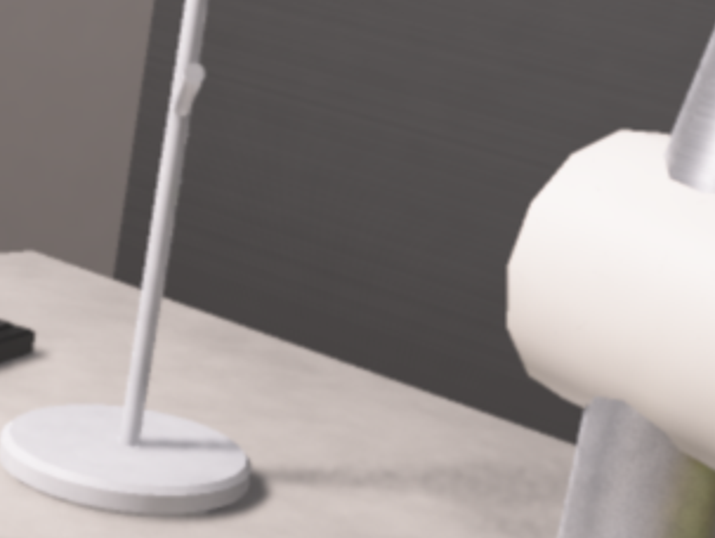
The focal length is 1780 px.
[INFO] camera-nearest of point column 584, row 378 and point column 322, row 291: point column 584, row 378
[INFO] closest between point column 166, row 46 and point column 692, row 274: point column 692, row 274
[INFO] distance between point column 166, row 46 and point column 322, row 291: 207 mm
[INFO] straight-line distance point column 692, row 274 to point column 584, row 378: 61 mm
